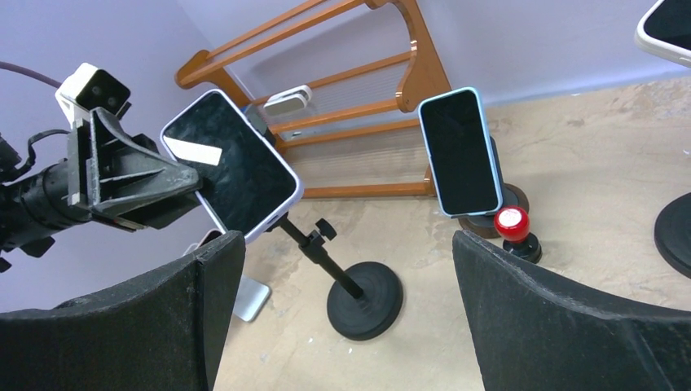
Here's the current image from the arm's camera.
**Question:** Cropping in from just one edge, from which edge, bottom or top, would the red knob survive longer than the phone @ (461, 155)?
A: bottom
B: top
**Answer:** B

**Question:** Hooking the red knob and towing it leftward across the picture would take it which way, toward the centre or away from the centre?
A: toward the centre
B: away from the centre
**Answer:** A

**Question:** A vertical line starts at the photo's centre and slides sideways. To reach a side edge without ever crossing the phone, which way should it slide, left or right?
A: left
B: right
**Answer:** A

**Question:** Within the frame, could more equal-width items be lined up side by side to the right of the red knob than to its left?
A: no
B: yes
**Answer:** A

